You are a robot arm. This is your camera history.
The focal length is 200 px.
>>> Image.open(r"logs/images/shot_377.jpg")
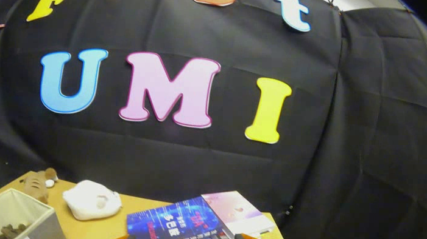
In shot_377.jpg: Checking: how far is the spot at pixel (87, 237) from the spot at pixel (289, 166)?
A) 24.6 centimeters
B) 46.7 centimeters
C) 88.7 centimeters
C

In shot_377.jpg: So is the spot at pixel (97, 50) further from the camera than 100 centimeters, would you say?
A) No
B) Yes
A

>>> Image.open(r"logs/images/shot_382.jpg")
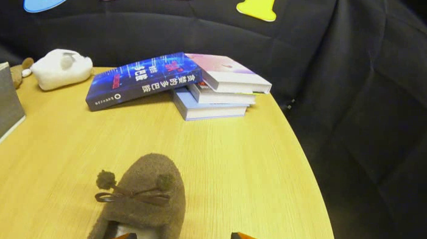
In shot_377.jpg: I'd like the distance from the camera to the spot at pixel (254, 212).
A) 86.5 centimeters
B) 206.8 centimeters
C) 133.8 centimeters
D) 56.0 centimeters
D

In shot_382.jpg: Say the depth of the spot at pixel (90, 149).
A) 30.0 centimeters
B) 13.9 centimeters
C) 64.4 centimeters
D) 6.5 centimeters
A

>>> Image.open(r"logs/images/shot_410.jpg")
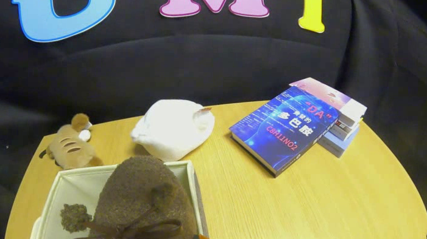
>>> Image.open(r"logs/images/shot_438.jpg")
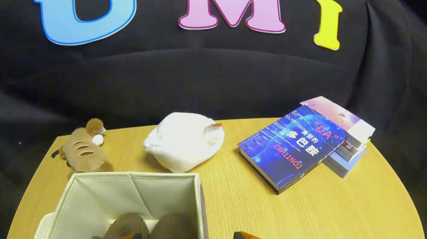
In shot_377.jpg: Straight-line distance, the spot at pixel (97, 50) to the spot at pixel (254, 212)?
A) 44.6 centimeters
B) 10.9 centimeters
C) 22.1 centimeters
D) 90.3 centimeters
D

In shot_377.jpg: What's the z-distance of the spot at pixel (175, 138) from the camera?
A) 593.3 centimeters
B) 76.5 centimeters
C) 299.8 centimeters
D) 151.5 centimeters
B

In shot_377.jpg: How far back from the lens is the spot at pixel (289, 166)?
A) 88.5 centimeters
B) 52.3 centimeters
A

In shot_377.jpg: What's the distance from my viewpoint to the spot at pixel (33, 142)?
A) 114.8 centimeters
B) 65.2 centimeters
B

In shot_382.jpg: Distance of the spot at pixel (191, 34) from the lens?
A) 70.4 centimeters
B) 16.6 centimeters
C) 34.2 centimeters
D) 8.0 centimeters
A

